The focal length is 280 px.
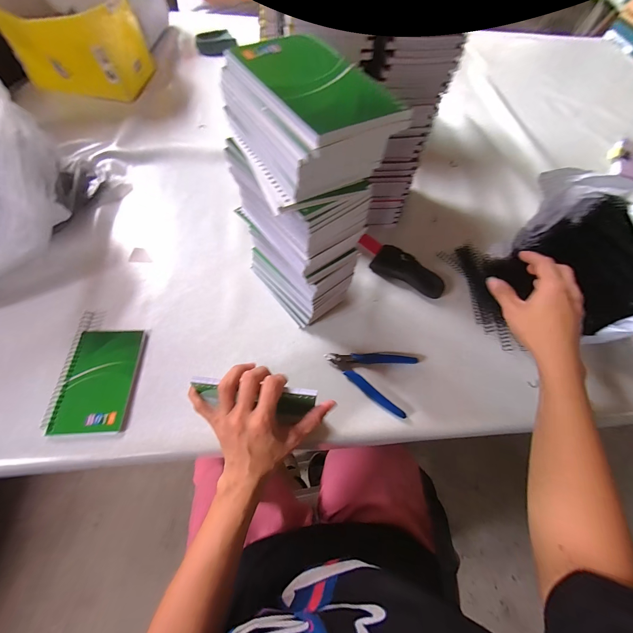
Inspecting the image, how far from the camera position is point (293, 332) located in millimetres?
406

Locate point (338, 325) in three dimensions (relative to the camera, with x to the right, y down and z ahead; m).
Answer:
(0.033, 0.013, 0.414)

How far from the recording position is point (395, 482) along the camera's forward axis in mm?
443

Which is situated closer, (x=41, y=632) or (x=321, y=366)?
(x=321, y=366)

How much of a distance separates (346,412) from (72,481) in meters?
1.11

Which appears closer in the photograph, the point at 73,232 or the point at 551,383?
the point at 551,383

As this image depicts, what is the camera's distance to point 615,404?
15.35 inches

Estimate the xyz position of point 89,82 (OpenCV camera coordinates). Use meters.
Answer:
(-0.470, -0.485, 0.582)

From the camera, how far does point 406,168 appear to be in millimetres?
425

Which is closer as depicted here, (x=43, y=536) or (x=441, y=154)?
(x=441, y=154)

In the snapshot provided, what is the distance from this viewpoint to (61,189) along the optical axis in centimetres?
45.5

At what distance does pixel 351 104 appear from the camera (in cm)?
19.3

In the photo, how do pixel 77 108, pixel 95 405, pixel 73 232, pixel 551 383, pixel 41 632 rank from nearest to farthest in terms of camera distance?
pixel 551 383 < pixel 95 405 < pixel 73 232 < pixel 77 108 < pixel 41 632

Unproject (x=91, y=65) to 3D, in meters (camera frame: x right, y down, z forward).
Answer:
(-0.452, -0.503, 0.563)

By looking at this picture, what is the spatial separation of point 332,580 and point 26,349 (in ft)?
1.53

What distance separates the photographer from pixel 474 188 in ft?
1.90

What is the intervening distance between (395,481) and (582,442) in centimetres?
26.6

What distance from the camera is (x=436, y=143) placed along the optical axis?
0.62 meters

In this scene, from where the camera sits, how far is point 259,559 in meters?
0.38

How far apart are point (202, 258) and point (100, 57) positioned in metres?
0.50

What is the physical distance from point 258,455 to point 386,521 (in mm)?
262

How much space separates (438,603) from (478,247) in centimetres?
48.0

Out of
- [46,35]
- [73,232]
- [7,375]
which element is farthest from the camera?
[46,35]
